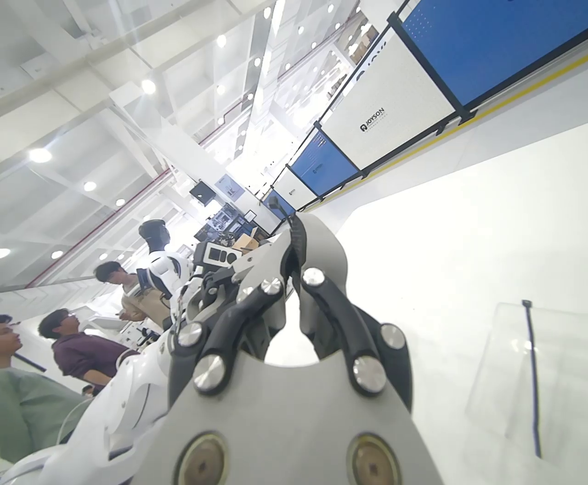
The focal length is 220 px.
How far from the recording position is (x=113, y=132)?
4.734 meters

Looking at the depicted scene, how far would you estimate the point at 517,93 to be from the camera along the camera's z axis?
5.104 ft

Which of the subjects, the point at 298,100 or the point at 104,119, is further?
the point at 298,100

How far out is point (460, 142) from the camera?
1.720 meters

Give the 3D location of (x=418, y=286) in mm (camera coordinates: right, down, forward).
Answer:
(174, 78, 298)

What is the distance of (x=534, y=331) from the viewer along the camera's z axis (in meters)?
0.176

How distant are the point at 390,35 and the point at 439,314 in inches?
96.74

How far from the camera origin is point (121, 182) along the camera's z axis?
5.894 meters

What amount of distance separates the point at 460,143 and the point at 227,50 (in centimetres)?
635.7

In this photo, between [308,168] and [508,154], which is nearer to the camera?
[508,154]

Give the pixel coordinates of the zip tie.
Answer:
[274, 202]

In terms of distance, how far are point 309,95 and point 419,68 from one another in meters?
5.767

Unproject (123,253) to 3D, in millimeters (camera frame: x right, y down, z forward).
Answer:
(-5457, 668, 6359)

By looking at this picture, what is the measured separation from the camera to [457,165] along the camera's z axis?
60.74 inches

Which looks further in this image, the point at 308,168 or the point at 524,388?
the point at 308,168

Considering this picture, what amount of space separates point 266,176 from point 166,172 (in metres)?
3.029

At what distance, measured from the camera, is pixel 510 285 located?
0.213 metres

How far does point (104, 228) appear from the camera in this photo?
6010 millimetres

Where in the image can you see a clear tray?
[498, 321]
